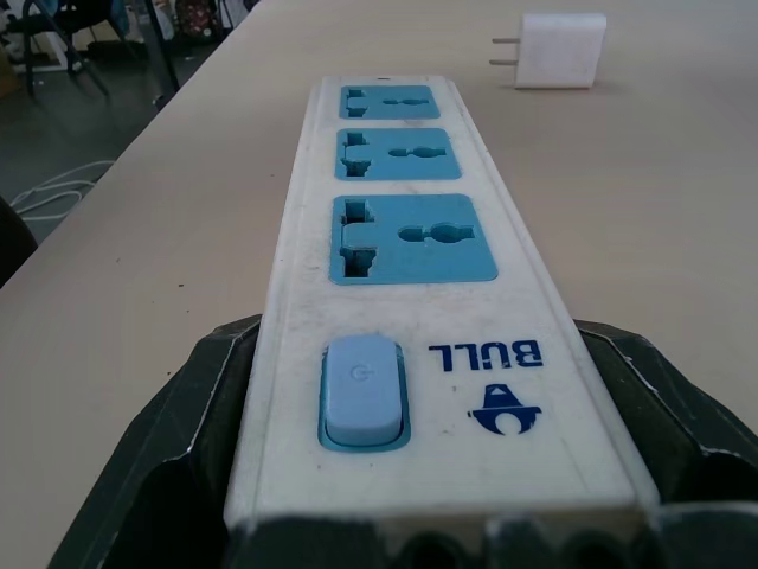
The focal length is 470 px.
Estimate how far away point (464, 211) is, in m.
0.106
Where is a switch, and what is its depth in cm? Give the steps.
Position in the image: (361, 400)
Opposite edges: (357, 335), (364, 446)
Apparent span = sqrt((364 - 357)^2 + (446 - 335)^2) = 111 px
True span ≈ 1.6 cm
Depth = focal length * true span / apparent span = 470 * 1.6 / 111 = 6.8 cm
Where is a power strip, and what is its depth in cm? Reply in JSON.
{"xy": [428, 394], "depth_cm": 6.8}
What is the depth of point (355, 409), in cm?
6.3
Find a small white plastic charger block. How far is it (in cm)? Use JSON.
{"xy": [561, 44], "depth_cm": 25.4}
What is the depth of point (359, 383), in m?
0.066
